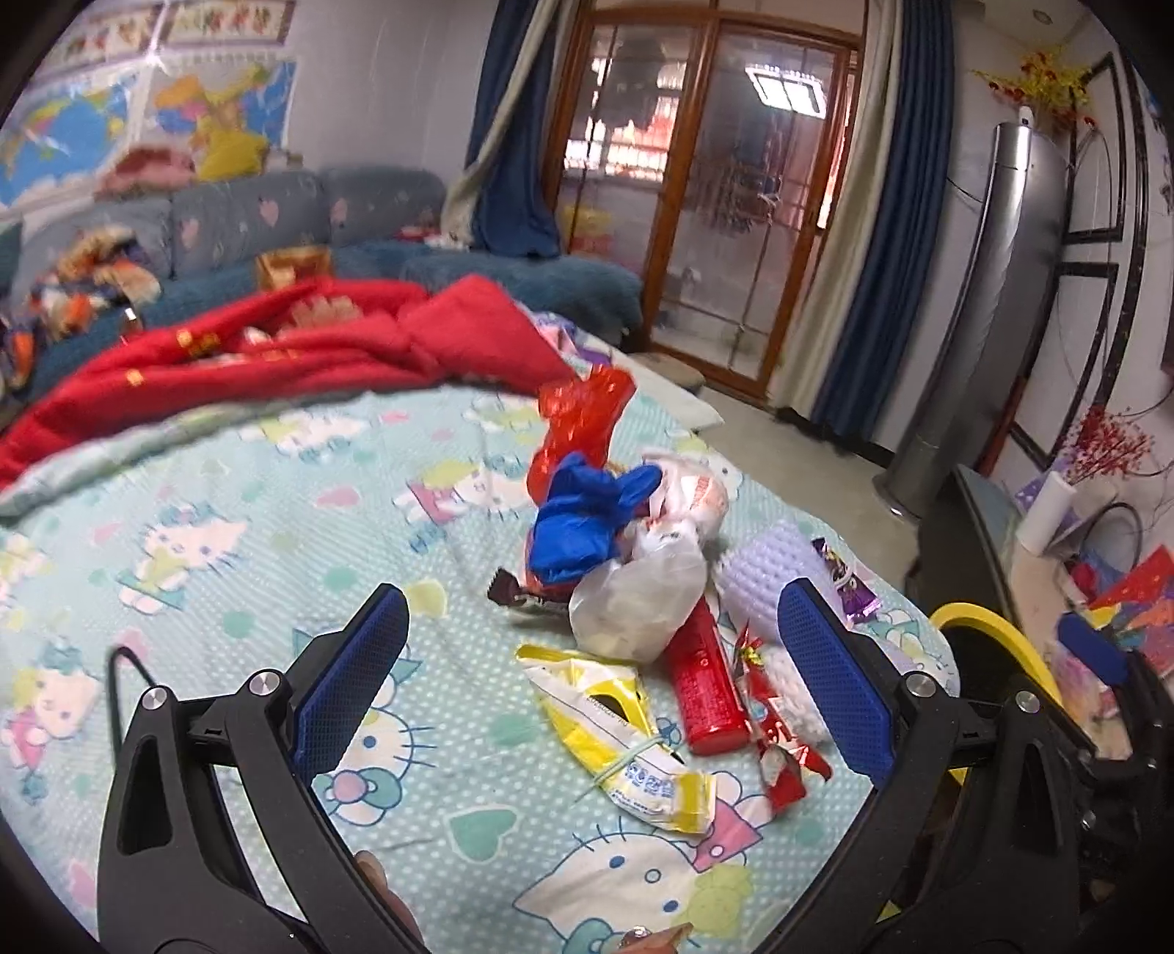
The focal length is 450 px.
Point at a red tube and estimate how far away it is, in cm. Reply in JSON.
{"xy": [704, 682], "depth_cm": 20.3}
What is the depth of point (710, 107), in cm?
183.7
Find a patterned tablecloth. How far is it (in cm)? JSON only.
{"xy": [220, 587], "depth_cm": 20.7}
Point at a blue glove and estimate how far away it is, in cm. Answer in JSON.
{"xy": [588, 514], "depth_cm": 22.6}
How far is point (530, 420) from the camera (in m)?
0.457
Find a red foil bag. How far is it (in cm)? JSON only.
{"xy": [588, 425], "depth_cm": 26.5}
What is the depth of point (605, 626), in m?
0.208
